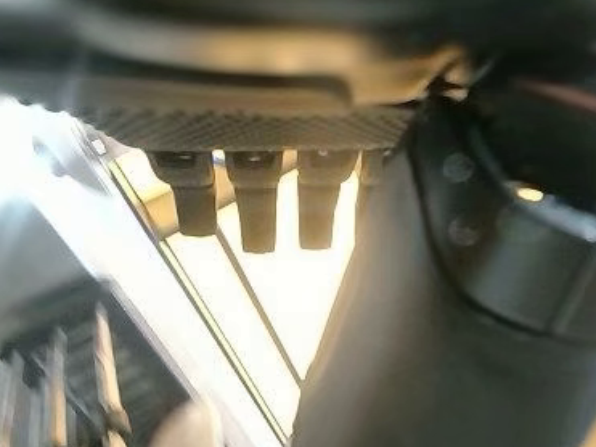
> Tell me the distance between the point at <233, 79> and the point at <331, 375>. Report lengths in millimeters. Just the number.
40
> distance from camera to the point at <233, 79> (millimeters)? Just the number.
59
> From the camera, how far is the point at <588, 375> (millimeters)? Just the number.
55
